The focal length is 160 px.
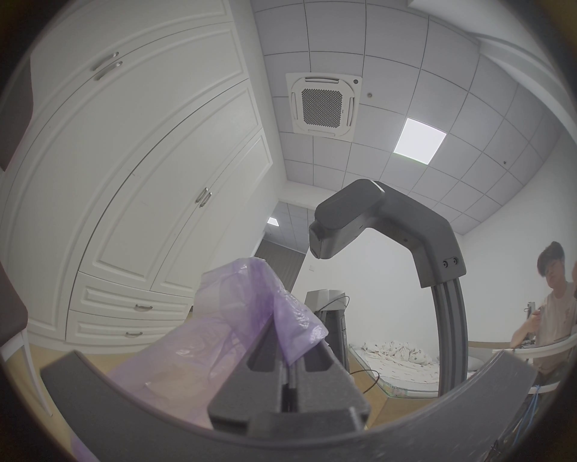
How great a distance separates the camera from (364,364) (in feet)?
3.852

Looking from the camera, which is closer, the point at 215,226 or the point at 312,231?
the point at 312,231

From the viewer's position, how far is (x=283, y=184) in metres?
3.224

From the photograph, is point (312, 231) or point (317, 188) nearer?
point (312, 231)

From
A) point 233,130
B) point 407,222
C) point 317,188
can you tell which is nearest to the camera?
point 407,222

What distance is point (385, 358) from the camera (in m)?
1.436

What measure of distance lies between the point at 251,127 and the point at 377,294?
265.9 centimetres

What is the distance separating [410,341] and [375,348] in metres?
0.633

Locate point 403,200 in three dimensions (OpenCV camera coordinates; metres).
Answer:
(0.149, -0.041, 0.171)

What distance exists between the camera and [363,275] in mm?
2305

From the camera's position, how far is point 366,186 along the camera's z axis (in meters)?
0.162

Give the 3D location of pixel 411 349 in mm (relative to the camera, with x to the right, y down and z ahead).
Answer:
(1716, 1639, 1469)

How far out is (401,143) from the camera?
1.549 meters

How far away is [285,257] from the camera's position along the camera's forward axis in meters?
6.881

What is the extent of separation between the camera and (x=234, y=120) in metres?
0.812

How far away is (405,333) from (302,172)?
329.5 cm

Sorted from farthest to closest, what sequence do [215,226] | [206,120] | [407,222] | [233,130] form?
[215,226] → [233,130] → [206,120] → [407,222]

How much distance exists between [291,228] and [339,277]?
315.2 cm

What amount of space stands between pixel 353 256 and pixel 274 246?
4.940 meters

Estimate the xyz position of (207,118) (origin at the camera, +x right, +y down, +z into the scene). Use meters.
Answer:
(-0.420, -0.590, 0.646)

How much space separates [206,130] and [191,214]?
1.531 feet

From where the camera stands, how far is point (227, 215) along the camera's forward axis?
1094mm

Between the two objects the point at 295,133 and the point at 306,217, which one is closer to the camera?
the point at 295,133
